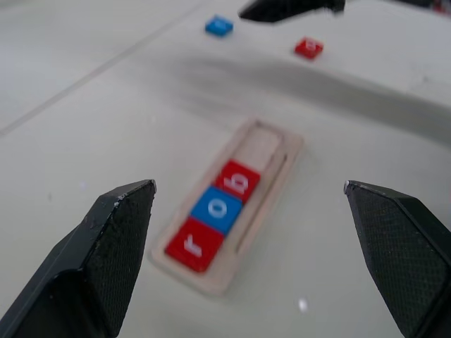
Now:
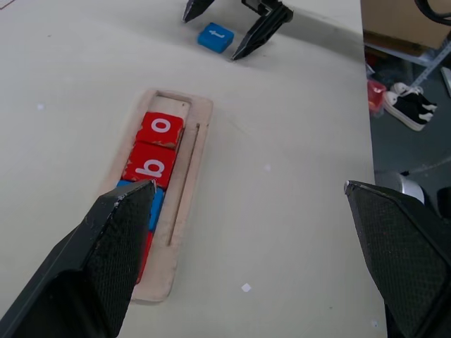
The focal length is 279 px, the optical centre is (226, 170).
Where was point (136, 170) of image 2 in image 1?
[224, 181]
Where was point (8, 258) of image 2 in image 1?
hidden
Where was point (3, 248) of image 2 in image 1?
hidden
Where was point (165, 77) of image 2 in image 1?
[265, 111]
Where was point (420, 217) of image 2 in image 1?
on the gripper
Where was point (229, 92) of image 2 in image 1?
[321, 133]
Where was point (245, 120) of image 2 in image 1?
[331, 161]
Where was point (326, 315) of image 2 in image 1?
out of view
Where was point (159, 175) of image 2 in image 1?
[242, 190]
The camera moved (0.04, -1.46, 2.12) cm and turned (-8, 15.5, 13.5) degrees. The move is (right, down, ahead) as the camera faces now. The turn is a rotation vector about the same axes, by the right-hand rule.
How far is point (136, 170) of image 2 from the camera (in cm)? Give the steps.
Same point in image 1: (224, 181)
Lens distortion: small
Corrected for the turn = (224, 181) rotated by (8, -15.5, -13.5) degrees = (145, 151)
Parallax in y = 151 - 170 = -19 px
Pixels from centre = 151 - 170 = -19 px
Depth = (focal length * move down - pixels from centre * move ahead) / parallax = (279 * (-1.46) - (-19) * 2.12) / (-19) = (-407.34 - (-40.28)) / (-19) = -367.06 / (-19) = 19.3 cm
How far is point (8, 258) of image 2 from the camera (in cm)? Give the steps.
Same point in image 1: hidden, so can't triangulate
Depth: about 15.6 cm
